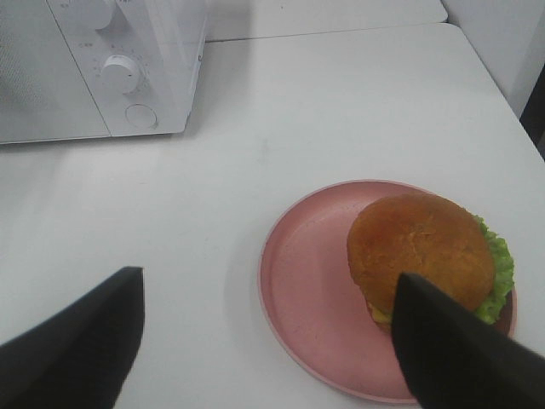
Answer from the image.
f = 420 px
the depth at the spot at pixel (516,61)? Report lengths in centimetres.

The spot at pixel (516,61) sits about 50.6 centimetres away.

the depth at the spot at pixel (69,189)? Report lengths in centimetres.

The spot at pixel (69,189) sits about 49.8 centimetres away.

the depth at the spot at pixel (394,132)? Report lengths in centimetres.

The spot at pixel (394,132) sits about 49.5 centimetres away.

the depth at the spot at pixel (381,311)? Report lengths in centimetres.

The spot at pixel (381,311) sits about 30.0 centimetres away.

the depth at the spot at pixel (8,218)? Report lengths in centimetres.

The spot at pixel (8,218) sits about 48.0 centimetres away.

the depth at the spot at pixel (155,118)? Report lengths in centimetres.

The spot at pixel (155,118) sits about 51.4 centimetres away.

